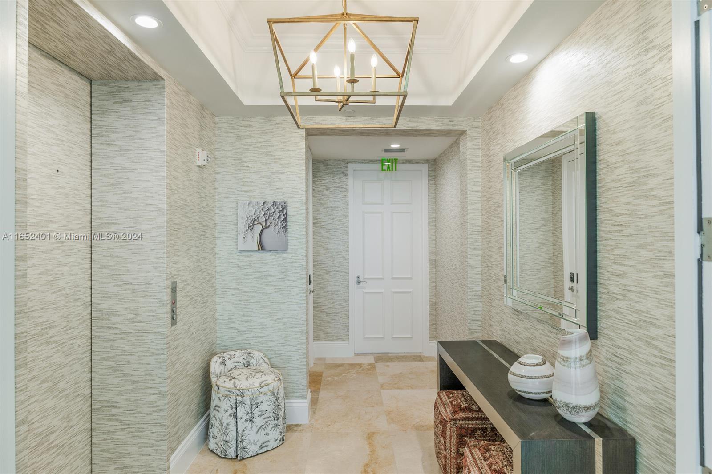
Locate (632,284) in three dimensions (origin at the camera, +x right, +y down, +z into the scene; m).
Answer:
(1.06, 0.18, 1.49)

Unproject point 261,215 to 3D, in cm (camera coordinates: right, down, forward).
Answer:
(-76, -17, 312)

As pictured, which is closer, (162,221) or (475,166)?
(162,221)

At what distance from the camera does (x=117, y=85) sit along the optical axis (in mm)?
2223

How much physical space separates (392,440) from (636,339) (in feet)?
6.36

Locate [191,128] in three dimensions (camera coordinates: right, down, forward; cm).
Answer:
(-113, -74, 266)

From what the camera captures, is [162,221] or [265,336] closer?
[162,221]

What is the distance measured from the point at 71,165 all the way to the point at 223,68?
1.03 metres

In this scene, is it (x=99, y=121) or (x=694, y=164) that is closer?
(x=694, y=164)

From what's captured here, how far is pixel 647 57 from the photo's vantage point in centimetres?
140

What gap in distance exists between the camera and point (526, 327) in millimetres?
2371

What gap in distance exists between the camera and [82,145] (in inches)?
84.4

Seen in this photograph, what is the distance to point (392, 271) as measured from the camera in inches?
196

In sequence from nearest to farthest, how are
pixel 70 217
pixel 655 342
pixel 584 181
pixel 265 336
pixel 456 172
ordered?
pixel 655 342
pixel 584 181
pixel 70 217
pixel 265 336
pixel 456 172

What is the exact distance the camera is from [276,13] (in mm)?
2473

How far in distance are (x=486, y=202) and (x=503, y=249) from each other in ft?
1.81

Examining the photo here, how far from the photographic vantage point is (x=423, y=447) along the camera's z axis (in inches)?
108

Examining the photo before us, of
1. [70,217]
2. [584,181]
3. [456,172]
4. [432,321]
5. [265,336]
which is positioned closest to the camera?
[584,181]

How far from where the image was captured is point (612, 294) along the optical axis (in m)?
1.61

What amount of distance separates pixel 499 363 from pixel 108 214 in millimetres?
2445

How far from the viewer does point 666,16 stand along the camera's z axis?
51.6 inches

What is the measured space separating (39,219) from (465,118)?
2.94m

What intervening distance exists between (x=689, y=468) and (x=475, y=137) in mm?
2627
